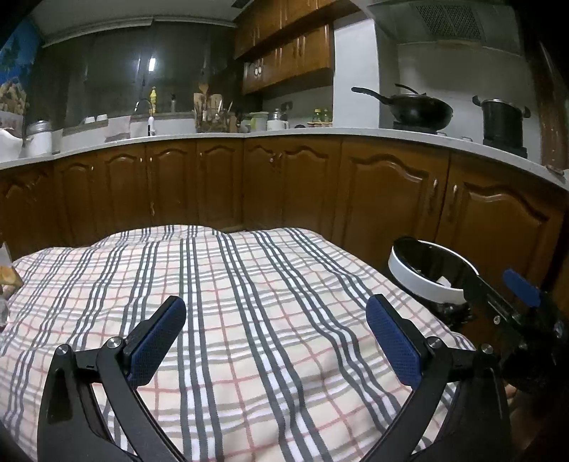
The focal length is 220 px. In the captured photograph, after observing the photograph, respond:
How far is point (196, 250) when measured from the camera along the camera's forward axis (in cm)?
40.3

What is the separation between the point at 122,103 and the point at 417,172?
2.242 metres

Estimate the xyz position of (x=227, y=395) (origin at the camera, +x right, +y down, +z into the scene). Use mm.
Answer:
(-41, 141, 152)

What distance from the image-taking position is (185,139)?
128.9 cm

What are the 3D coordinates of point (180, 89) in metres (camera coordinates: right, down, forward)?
(-0.899, -1.383, 1.625)

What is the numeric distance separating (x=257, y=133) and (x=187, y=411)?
1.444 meters

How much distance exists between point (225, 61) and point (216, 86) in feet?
1.158

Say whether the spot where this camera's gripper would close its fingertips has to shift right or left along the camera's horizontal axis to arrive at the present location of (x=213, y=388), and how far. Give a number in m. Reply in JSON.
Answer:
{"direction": "left", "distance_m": 0.055}

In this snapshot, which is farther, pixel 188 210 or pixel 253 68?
pixel 253 68

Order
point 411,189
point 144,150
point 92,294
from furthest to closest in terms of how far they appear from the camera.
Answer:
point 144,150 > point 411,189 > point 92,294

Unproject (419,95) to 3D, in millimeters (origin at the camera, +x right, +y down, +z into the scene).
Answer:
(602, -576, 622)

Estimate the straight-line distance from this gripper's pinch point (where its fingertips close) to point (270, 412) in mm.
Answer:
107

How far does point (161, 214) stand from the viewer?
53.55 inches

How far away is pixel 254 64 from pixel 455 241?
2.154 m

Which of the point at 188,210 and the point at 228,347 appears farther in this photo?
the point at 188,210

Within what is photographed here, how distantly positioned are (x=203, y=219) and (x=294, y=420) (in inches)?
60.57

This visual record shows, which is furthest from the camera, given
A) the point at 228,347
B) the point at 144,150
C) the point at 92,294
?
the point at 144,150

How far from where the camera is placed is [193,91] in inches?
66.74

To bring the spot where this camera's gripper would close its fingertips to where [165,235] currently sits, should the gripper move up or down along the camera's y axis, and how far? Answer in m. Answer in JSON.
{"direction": "up", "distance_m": 0.031}

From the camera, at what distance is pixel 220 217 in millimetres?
1620

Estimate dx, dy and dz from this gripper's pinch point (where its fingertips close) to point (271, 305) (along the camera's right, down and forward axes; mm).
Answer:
(-4, 58, 148)

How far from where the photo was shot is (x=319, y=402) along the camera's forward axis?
0.482 feet

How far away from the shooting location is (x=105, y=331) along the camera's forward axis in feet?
0.629

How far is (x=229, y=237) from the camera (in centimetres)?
45.8

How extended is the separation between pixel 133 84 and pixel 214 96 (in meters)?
0.837

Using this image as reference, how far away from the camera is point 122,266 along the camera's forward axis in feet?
1.078

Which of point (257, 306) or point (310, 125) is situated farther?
point (310, 125)
